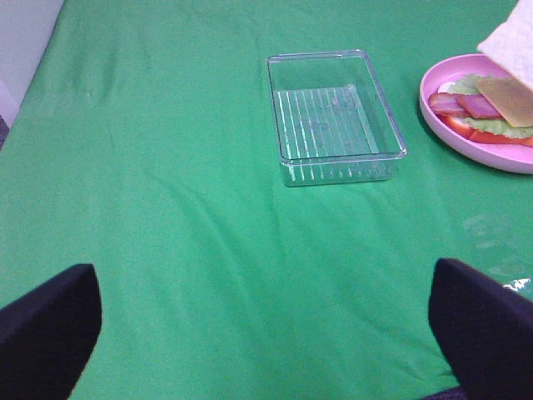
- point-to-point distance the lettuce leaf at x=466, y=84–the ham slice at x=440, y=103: 6.1 centimeters
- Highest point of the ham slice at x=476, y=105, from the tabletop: 3.5 centimeters
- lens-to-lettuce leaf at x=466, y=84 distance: 53.6 centimeters
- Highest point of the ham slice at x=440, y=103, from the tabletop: 3.3 centimeters
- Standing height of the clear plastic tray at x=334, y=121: 4.5 centimeters
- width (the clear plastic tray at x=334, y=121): 13.8 centimeters
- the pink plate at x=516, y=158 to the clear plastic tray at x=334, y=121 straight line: 21.5 centimeters
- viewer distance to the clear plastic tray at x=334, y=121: 53.0 centimeters
